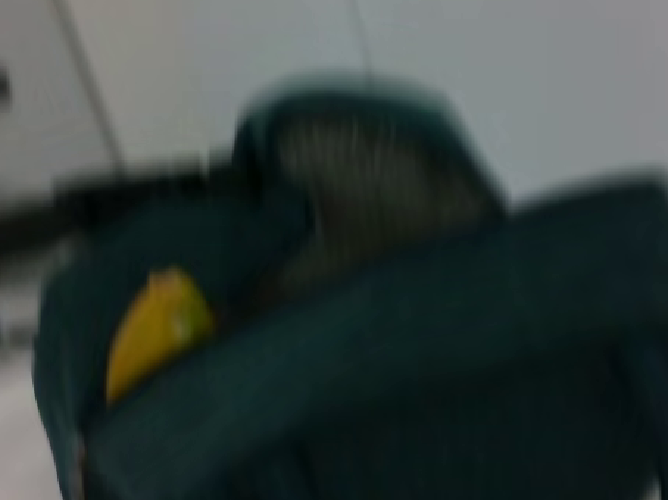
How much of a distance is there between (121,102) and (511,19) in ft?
2.624

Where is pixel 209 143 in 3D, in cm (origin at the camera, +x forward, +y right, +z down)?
(109.8, -15.2, -13.1)

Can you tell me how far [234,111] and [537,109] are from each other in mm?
465

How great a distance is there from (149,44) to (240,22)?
0.256 meters

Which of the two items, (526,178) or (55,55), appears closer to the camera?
(526,178)

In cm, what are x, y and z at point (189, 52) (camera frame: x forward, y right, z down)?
(103.8, -16.7, -22.8)

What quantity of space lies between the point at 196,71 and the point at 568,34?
0.568 metres

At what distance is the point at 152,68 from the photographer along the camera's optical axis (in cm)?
114.6

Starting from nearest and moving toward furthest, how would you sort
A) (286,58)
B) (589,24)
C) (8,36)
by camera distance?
(589,24) → (286,58) → (8,36)

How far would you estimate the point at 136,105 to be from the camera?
1.241 meters

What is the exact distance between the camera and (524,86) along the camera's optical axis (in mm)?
620

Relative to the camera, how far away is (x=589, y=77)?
1.873 ft

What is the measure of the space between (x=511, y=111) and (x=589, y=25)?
3.88 inches

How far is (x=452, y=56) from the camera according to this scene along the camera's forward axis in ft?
2.197

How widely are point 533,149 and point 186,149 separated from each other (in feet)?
2.051

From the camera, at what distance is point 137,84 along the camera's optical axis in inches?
47.71

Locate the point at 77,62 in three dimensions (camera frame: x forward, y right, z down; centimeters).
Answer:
(135.0, -38.4, -28.0)

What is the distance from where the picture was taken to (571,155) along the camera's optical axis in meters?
0.609

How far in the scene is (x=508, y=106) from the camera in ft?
2.106

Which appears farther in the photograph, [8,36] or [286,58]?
[8,36]

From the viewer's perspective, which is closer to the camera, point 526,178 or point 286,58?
point 526,178

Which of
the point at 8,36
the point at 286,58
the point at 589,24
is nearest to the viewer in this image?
the point at 589,24

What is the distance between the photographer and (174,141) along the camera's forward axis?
1184mm
